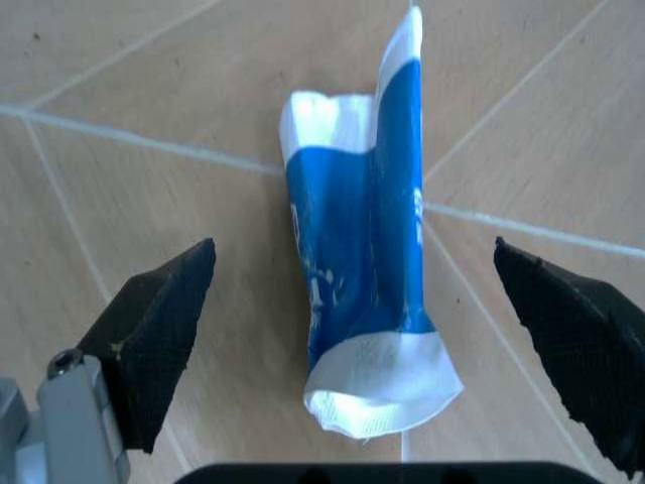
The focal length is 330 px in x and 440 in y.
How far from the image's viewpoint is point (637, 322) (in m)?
0.075

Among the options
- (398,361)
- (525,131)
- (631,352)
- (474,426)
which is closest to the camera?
(631,352)

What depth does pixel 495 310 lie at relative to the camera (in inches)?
6.98

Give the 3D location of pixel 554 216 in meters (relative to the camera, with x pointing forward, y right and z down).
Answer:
(0.198, 0.145, -0.013)

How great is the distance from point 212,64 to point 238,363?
129 millimetres

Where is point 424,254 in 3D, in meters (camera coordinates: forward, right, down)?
(0.180, 0.059, 0.004)

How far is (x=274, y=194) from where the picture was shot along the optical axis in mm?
176

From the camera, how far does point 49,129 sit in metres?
0.168

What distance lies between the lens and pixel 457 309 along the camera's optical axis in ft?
0.573

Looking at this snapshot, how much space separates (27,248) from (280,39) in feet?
0.515

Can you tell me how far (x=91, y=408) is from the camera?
0.060 meters

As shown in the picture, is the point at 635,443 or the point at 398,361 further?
the point at 398,361

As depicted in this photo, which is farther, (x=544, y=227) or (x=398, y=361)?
(x=544, y=227)

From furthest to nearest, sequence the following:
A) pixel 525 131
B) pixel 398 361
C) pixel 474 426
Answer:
1. pixel 525 131
2. pixel 474 426
3. pixel 398 361

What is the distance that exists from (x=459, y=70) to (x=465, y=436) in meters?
0.168

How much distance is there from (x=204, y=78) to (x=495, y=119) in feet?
0.597

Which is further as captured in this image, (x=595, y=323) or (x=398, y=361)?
(x=398, y=361)

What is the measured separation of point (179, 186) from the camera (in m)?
0.170

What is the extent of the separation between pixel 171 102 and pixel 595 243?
0.259 m

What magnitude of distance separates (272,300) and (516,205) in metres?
0.151

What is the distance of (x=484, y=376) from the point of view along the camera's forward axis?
0.550ft

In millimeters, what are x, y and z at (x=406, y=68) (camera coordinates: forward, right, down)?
(138, 37, -56)

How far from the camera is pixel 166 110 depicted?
7.07 inches
